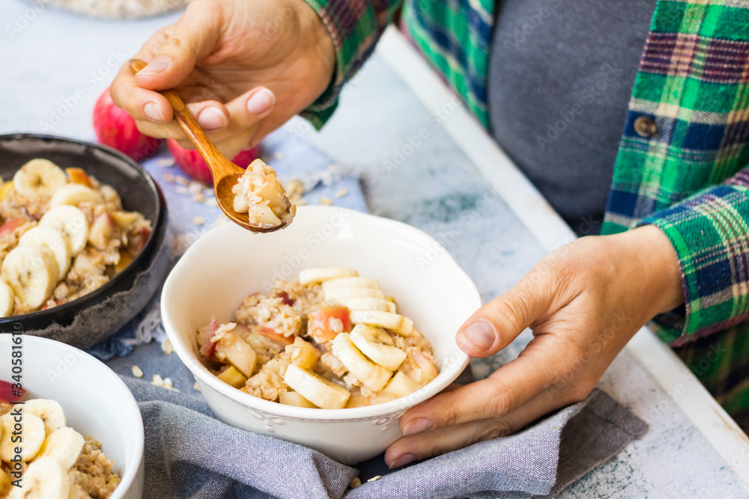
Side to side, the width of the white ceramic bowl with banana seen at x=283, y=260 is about 158 mm.
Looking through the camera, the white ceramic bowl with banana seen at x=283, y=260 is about 437 mm away.
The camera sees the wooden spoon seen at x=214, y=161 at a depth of 410 mm.
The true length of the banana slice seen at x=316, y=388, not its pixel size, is 30 mm.
